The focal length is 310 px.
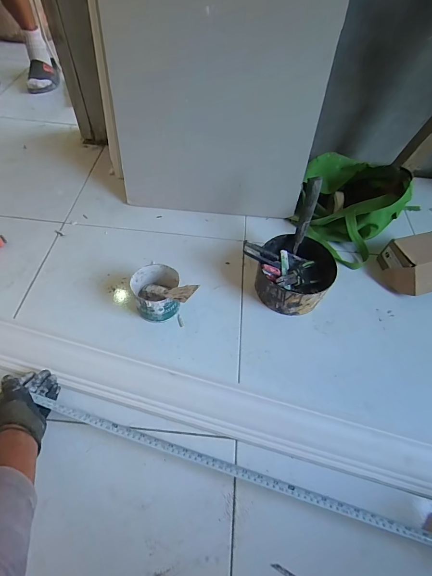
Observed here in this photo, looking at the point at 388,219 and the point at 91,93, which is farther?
the point at 91,93

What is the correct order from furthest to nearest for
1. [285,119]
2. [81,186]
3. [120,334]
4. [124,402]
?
[81,186] > [285,119] > [120,334] > [124,402]

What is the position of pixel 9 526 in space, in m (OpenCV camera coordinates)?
(-0.207, 0.240, 0.311)

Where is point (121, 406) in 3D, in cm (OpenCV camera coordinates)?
(-17.6, 22.1, 58.0)

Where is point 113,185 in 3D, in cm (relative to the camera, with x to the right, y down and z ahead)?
(-31.8, -31.8, 95.7)

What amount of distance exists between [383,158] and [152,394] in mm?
976

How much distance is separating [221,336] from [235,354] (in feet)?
0.169

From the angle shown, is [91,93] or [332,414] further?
[91,93]

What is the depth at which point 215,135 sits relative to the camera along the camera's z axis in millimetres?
820

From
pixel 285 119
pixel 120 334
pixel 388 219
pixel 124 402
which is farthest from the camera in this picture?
pixel 388 219

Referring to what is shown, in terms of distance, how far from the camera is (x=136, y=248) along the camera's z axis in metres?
0.820

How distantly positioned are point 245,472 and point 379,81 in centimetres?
104.7

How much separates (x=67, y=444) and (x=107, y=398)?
0.315 ft

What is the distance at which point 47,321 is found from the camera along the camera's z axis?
2.220ft

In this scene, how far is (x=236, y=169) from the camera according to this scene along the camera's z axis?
2.762ft

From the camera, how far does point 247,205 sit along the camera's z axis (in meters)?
0.886

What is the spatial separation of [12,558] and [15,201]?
2.823 ft

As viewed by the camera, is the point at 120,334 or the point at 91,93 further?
the point at 91,93

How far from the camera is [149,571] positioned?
461mm

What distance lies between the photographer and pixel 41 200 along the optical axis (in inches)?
35.03

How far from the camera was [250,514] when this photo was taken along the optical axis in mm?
504

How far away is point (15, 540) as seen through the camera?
1.008 ft

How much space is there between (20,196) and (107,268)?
382mm
